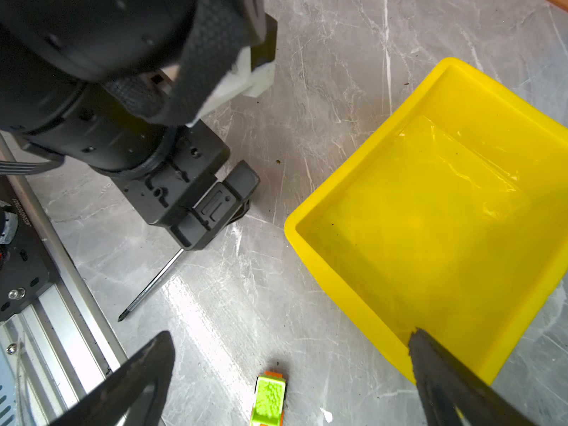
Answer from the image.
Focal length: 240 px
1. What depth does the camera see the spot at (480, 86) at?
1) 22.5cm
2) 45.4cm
1
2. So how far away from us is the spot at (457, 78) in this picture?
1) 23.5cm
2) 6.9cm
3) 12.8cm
1
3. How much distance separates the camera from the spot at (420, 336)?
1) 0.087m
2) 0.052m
1
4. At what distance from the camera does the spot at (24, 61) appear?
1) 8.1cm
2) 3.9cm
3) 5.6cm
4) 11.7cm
1
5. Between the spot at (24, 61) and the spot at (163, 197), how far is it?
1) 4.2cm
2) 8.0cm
2
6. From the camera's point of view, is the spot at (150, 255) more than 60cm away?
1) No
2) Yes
1
